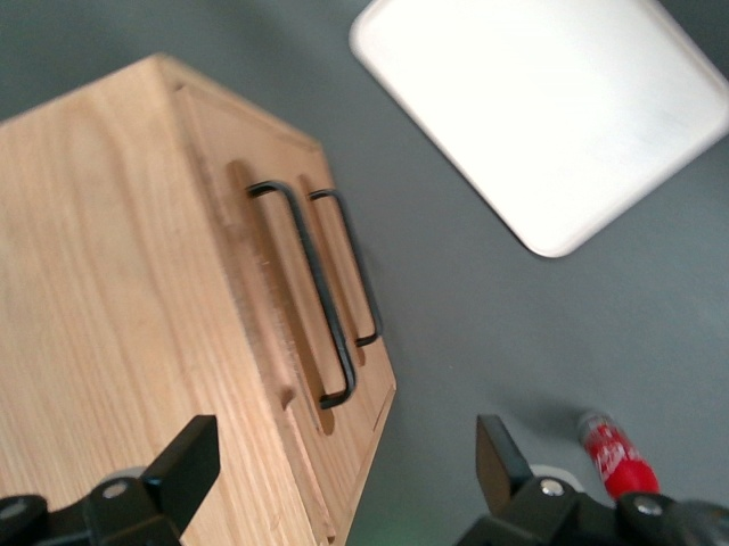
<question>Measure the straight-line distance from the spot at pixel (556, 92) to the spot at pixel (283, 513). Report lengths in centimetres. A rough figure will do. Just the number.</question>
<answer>52</answer>
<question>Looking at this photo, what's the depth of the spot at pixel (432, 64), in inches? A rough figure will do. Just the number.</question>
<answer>21</answer>
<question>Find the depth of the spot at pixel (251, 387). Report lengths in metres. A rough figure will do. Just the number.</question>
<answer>0.26</answer>
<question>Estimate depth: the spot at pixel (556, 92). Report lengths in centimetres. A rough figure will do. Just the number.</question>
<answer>51</answer>
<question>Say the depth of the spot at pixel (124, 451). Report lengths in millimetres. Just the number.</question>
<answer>285</answer>
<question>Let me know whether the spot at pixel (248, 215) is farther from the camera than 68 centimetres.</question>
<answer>no</answer>
